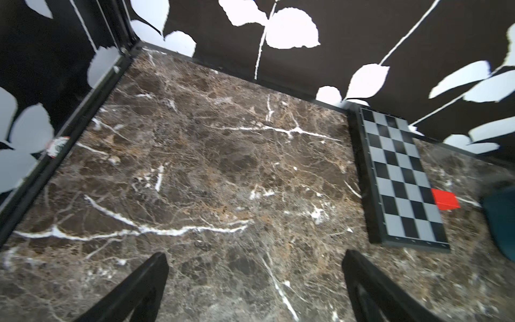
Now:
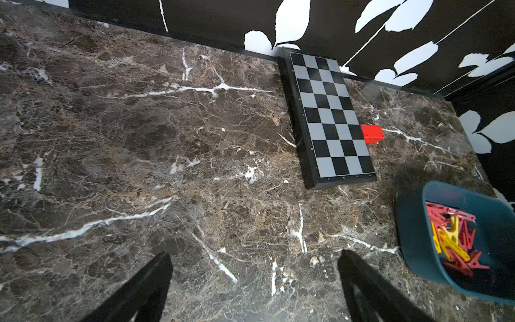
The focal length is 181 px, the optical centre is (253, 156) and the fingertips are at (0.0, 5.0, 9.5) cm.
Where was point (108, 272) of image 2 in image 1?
[194, 274]
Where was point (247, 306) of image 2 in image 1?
out of view
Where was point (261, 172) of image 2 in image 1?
[327, 216]
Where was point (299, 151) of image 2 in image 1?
[364, 202]
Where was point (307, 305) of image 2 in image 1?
out of view
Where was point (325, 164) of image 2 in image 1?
[393, 222]
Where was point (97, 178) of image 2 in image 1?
[196, 190]
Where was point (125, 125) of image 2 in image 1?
[220, 151]
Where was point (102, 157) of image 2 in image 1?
[202, 173]
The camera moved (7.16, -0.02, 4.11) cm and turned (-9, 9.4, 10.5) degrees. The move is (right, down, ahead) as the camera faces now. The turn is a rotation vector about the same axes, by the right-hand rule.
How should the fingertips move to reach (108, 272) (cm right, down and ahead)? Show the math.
Same point in image 1: (194, 274)
Lens distortion: small
With the camera's turn undone = (194, 274) rotated by (9, -9.4, -10.5) degrees = (186, 253)
Shift in x = 186 - 108 = 78 px
Pixels from centre = 186 - 253 = -67 px
Depth = (focal length * move right - pixels from centre * move ahead) / shift = (181 * 7.16 - (-67) * 4.11) / 78 = (1295.96 - (-275.37)) / 78 = 1571.33 / 78 = 20.1 cm
Right of the camera ~ -16.1 cm
Down from the camera ~ 12.2 cm
Offset = (right, down, depth) - fingertips = (-16.1, 12.2, 20.1) - (0.0, 5.0, 9.5) = (-16.1, 7.2, 10.6) cm
Is that point where the fingertips would close? no
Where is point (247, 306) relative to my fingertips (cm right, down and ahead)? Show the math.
Same point in image 1: out of view, so can't triangulate
Estimated depth ~ 23.3 cm
Right of the camera ~ -0.7 cm
Down from the camera ~ 18.2 cm
Offset = (right, down, depth) - fingertips = (-0.7, 18.2, 23.3) - (0.0, 5.0, 9.5) = (-0.7, 13.2, 13.8) cm
Is that point where the fingertips would close? no
